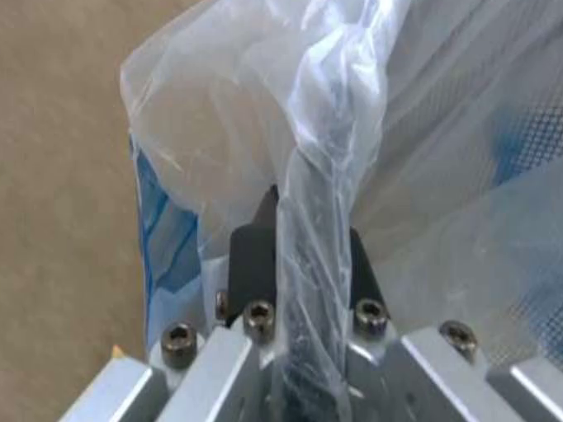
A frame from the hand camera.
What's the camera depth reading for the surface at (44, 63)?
~396 mm.
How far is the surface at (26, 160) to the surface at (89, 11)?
~147 mm.
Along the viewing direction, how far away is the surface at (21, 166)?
~362 mm.
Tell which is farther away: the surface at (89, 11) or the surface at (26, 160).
The surface at (89, 11).
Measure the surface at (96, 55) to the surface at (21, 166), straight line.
~119 mm.
